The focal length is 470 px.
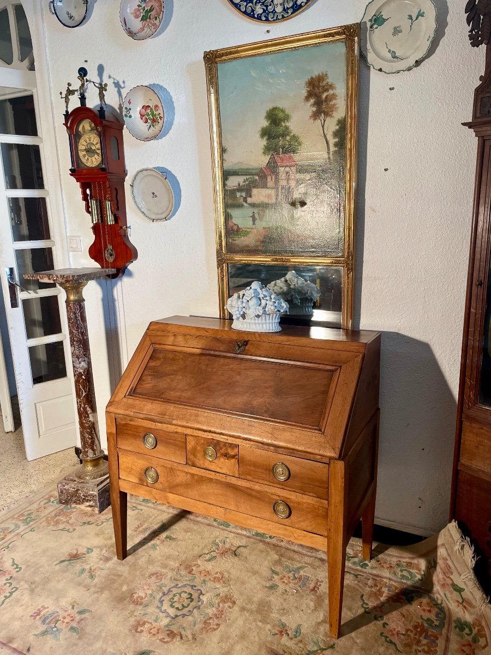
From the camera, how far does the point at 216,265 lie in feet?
8.77

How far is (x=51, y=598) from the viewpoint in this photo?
2107 millimetres

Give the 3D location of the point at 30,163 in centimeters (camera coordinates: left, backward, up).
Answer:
(143, -310, 109)

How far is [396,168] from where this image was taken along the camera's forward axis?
2139 millimetres

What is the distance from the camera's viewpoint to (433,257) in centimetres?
214

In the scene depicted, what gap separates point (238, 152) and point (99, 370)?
1.76 meters

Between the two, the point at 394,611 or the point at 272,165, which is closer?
the point at 394,611

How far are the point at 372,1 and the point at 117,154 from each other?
1527mm

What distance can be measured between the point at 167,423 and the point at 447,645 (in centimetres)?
142

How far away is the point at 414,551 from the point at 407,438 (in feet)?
1.82

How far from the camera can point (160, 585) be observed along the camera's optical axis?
2162mm

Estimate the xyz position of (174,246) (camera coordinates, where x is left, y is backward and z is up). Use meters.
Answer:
(0.42, -2.75, 0.48)

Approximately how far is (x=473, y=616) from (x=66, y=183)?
3.18 metres

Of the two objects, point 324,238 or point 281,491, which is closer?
point 281,491

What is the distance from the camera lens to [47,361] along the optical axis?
3.38 m

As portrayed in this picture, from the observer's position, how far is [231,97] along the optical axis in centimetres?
236

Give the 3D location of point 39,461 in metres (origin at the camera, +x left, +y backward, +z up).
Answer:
(1.49, -3.35, -0.96)

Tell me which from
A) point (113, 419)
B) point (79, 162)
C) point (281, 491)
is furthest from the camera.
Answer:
point (79, 162)

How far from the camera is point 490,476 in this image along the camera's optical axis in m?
1.83

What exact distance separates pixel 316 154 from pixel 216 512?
1725 mm

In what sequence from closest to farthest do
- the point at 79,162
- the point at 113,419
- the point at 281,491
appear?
the point at 281,491
the point at 113,419
the point at 79,162

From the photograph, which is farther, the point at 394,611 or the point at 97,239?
the point at 97,239

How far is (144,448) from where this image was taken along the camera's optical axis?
217 cm
